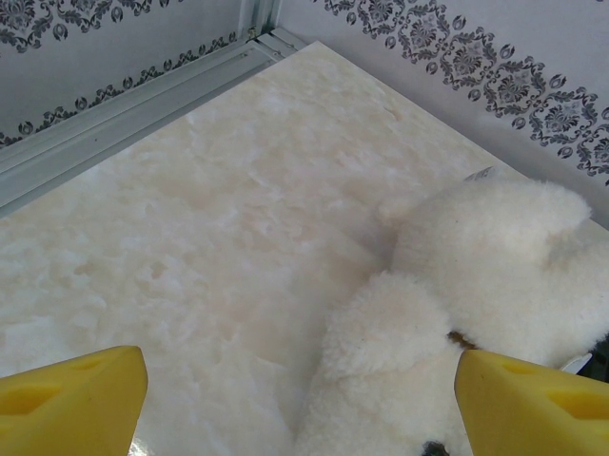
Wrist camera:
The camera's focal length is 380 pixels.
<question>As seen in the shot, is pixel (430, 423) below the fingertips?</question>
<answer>Yes.</answer>
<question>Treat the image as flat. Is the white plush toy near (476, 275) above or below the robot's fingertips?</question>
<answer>In the image, the white plush toy near (476, 275) is above the robot's fingertips.</answer>
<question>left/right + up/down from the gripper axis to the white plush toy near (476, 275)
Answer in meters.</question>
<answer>Shift 0.100 m right and 0.044 m down.</answer>
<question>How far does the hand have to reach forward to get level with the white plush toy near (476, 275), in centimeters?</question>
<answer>About 11.1 cm, forward only.</answer>
